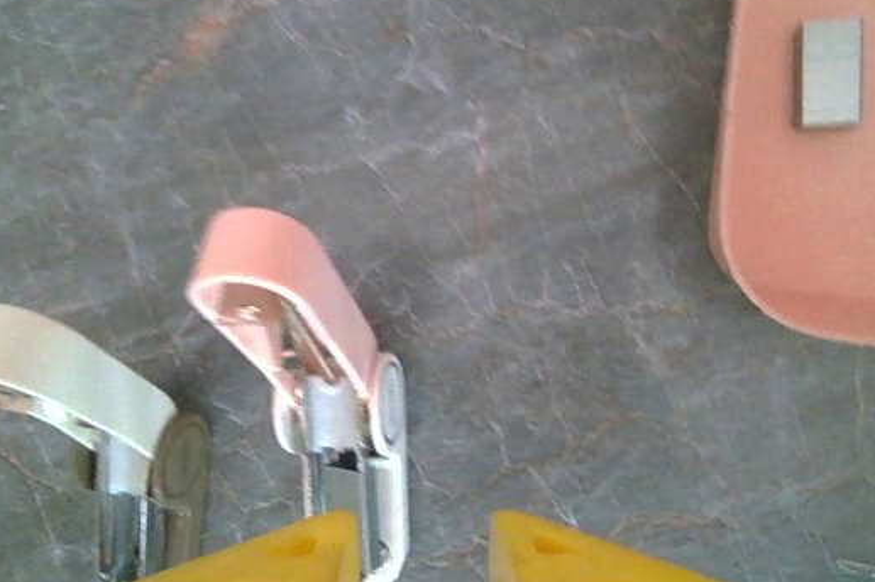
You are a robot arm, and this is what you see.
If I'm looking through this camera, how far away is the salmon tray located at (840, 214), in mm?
approx. 155 mm
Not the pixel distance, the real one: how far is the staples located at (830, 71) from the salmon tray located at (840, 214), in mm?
approx. 33 mm
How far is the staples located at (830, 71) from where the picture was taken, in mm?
approx. 150 mm
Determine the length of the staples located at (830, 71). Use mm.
approx. 25 mm
